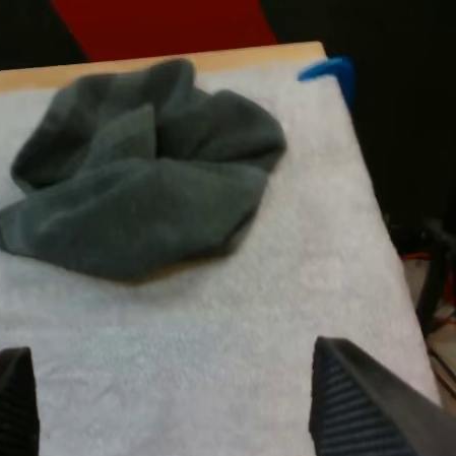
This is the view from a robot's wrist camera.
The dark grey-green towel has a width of 19.7 centimetres.
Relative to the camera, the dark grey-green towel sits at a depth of 47.4 centimetres.
